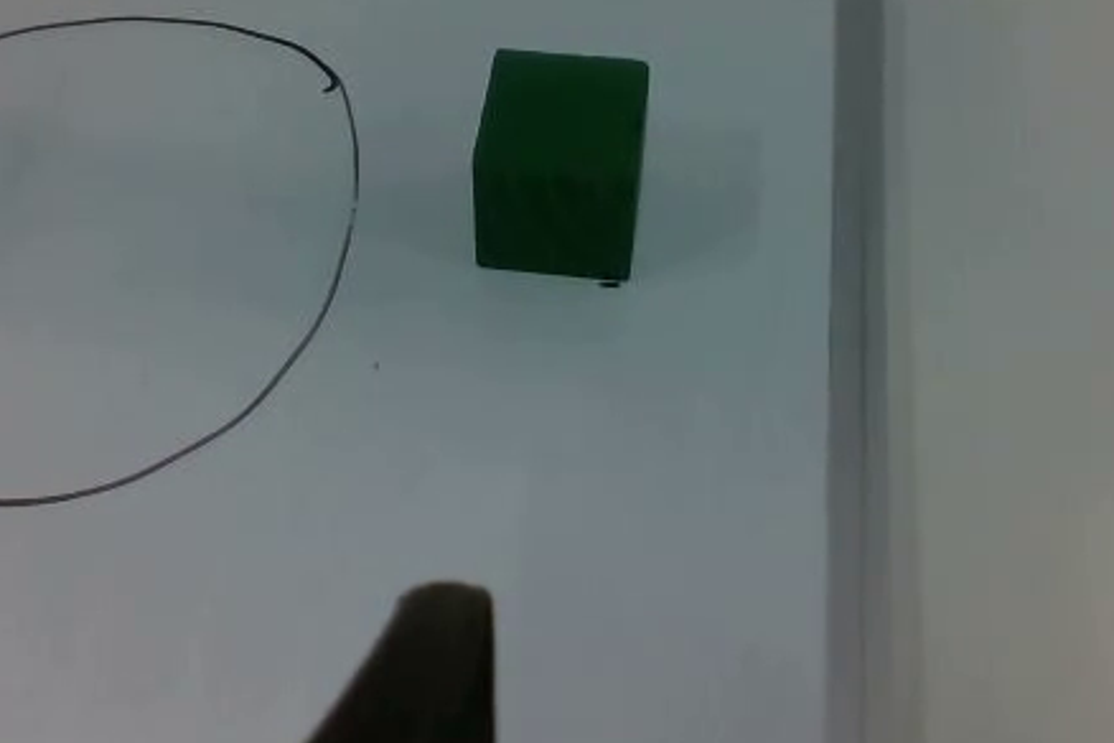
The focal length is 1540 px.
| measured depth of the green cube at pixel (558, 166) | 0.450 metres |
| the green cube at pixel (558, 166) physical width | 0.050 metres |
